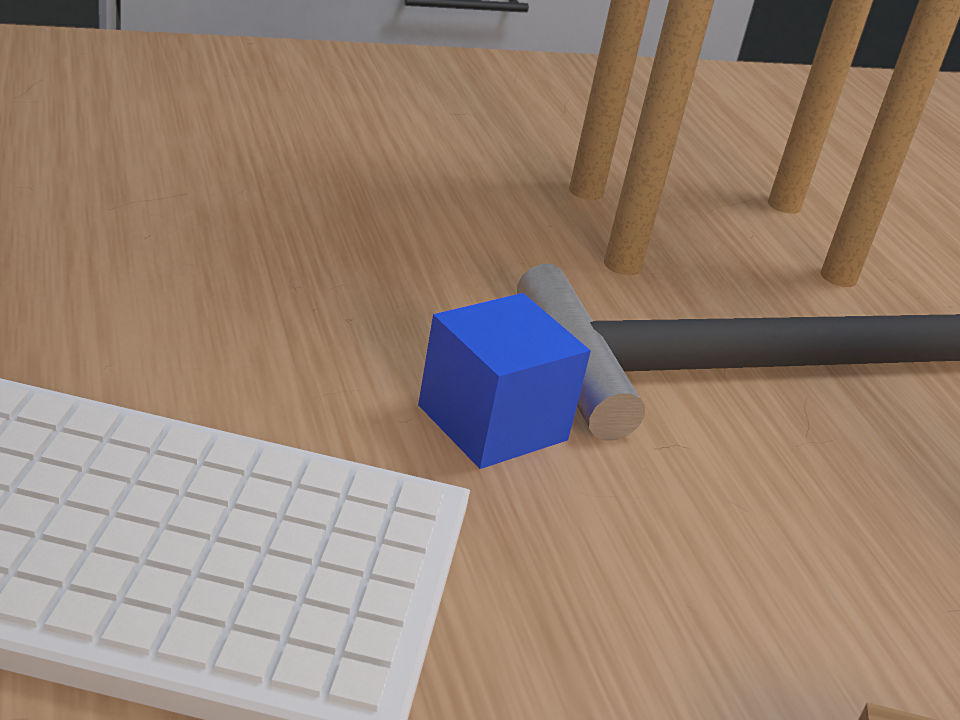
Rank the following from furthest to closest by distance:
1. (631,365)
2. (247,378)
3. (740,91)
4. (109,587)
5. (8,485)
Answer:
(740,91) → (631,365) → (247,378) → (8,485) → (109,587)

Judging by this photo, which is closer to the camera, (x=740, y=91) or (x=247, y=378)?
(x=247, y=378)

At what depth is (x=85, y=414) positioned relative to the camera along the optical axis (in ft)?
1.607

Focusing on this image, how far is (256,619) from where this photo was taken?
1.367 ft

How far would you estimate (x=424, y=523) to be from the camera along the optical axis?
0.469 metres

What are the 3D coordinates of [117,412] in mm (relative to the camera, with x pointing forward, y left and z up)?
(499, 146, -21)

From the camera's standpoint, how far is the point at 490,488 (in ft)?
1.703

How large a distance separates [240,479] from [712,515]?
0.653 ft

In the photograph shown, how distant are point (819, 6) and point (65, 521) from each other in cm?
407.3

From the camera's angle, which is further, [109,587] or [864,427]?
[864,427]

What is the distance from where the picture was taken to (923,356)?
64.8 cm

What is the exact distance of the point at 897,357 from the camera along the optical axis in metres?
0.643

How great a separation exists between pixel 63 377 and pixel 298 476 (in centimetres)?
12.5

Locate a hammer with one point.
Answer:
[722, 346]

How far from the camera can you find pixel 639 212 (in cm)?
66.7

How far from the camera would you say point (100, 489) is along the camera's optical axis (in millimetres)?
456

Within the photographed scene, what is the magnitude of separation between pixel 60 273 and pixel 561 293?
0.798 ft

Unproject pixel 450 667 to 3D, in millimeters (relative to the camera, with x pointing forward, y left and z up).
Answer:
(435, 10, -108)
